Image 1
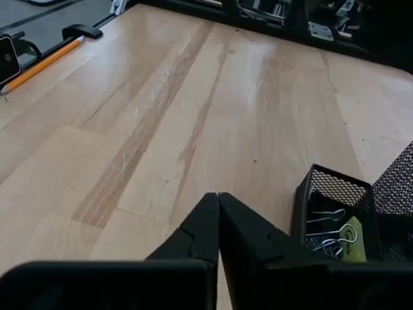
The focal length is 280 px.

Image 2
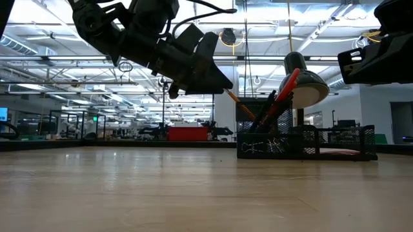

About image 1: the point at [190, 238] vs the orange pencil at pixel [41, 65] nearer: point at [190, 238]
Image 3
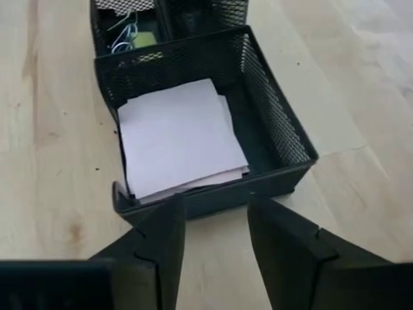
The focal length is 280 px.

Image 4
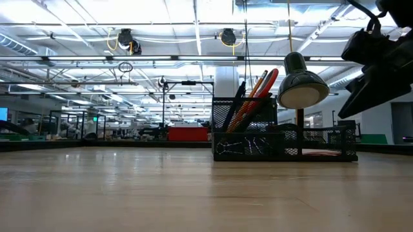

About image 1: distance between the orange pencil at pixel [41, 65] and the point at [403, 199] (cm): 40.4
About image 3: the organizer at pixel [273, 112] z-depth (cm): 17.8
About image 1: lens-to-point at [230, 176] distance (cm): 27.7
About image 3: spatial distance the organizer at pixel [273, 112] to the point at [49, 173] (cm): 16.0
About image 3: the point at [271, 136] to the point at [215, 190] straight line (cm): 6.5
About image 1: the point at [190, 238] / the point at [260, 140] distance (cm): 27.3
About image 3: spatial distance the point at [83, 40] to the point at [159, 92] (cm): 10.8
